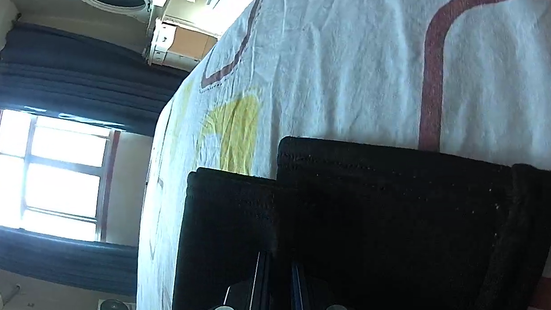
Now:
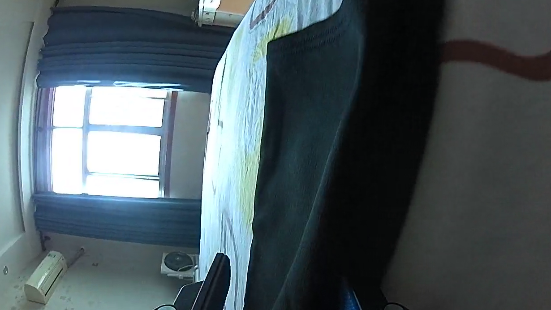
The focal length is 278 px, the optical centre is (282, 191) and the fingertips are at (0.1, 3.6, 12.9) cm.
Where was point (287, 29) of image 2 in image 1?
[253, 114]
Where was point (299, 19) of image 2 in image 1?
[275, 107]
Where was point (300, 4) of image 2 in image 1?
[277, 85]
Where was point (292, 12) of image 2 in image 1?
[263, 92]
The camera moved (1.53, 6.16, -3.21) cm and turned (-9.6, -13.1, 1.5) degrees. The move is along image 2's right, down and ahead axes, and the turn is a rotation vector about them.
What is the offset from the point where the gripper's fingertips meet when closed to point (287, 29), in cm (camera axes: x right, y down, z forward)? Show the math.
In image 1: (253, 114)
Lens distortion: too large to triangulate
Depth ≈ 27.5 cm
Right of the camera ≈ 0.6 cm
Down from the camera ≈ -18.3 cm
Offset = (right, down, depth) - fingertips = (0.6, -18.3, 27.5) - (0.1, 3.6, 12.9) = (0.5, -21.9, 14.6) cm
Would the fingertips close on that exact spot? no
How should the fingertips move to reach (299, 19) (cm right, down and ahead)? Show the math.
In image 1: (275, 107)
Lens distortion: too large to triangulate
Depth ≈ 24.0 cm
Right of the camera ≈ 1.7 cm
Down from the camera ≈ -17.4 cm
Offset = (right, down, depth) - fingertips = (1.7, -17.4, 24.0) - (0.1, 3.6, 12.9) = (1.6, -21.0, 11.1) cm
Would the fingertips close on that exact spot? no
